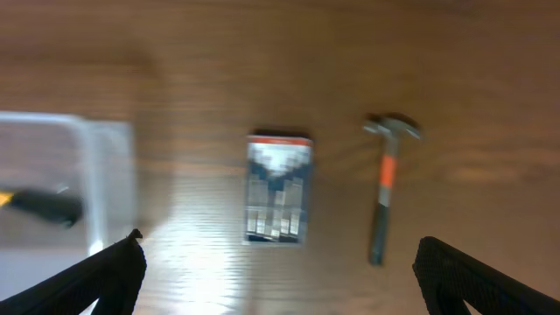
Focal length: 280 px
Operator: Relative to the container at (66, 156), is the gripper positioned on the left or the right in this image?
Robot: Right
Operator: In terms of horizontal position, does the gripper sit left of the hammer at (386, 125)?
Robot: Yes
